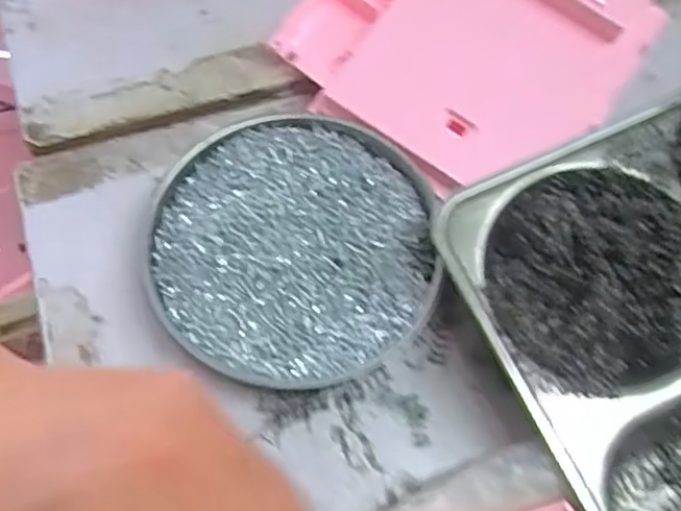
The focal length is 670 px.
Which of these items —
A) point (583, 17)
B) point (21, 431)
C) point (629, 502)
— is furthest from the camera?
point (583, 17)

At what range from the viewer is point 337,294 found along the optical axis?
1.020 ft

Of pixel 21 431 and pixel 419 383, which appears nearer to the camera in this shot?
pixel 21 431

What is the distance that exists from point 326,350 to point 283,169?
93 millimetres

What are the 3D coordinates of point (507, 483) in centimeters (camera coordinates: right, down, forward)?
(6.2, 8.5, 24.9)

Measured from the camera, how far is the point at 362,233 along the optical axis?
1.050ft

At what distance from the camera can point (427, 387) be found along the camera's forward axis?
0.994 feet

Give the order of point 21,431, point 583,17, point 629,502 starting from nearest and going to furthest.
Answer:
point 21,431, point 629,502, point 583,17

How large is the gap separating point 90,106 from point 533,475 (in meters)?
0.277

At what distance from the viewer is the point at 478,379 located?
30.5 cm

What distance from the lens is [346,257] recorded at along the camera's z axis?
0.318 m

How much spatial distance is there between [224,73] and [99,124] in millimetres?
71

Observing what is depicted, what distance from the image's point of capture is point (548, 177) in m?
0.297

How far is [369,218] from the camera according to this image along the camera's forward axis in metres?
0.322

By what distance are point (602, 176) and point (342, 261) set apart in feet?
0.402

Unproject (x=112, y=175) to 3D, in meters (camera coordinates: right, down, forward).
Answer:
(-0.117, -0.041, 0.343)

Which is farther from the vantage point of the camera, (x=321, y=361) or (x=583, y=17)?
(x=583, y=17)

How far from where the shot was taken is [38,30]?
371mm

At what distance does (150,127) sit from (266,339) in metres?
0.137

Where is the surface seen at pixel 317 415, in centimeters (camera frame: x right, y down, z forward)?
(-1.0, 7.0, 29.5)

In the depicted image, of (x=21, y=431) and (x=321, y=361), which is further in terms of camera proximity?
(x=321, y=361)

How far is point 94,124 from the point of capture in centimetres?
34.2

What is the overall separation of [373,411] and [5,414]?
0.579 ft
